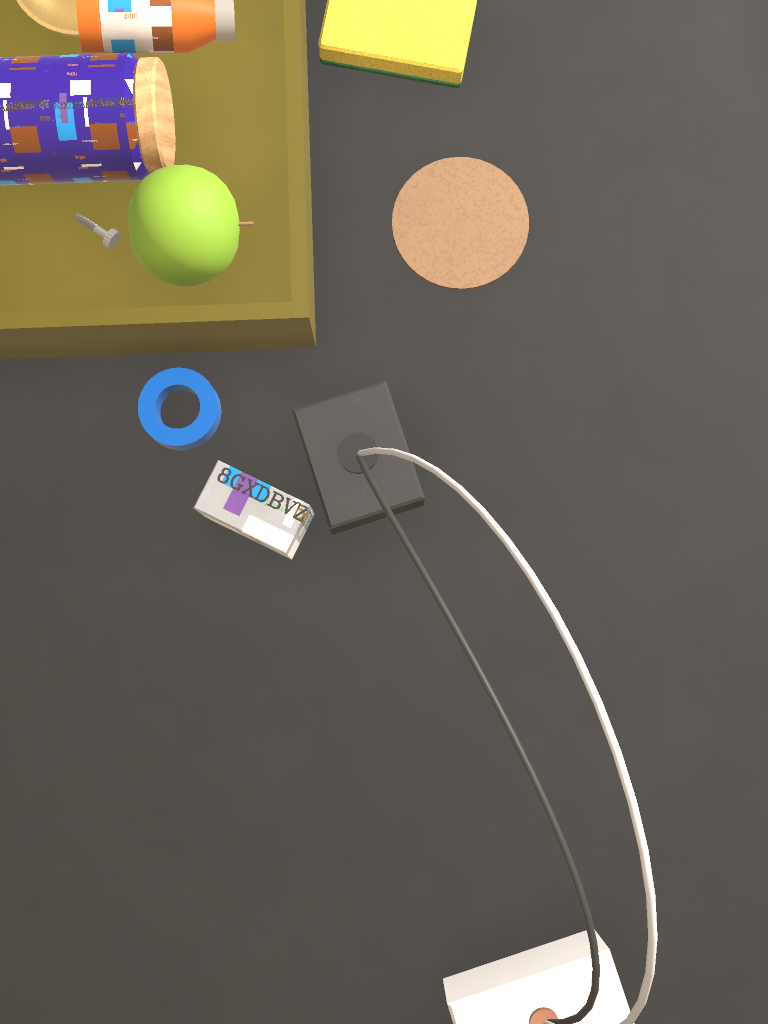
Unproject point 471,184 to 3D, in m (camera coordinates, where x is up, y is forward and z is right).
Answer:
(0.242, 0.847, 0.065)

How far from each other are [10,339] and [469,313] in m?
0.33

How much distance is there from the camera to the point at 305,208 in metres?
0.77

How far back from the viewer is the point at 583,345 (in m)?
0.84

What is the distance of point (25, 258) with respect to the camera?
0.84m

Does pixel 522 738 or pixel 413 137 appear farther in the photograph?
pixel 413 137

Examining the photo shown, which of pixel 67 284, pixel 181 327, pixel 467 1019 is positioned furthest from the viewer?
pixel 67 284

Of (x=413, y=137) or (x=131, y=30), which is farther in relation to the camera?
(x=413, y=137)

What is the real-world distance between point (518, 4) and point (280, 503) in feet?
1.41

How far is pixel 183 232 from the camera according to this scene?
2.506 ft

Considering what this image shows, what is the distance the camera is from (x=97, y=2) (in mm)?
765

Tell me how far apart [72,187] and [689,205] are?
45.8 centimetres

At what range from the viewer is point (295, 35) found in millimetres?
787

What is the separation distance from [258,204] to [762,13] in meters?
0.41

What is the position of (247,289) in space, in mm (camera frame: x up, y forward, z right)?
(163, 839, -100)

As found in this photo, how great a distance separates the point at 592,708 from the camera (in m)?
0.80

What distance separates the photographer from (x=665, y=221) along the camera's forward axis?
84.8 centimetres
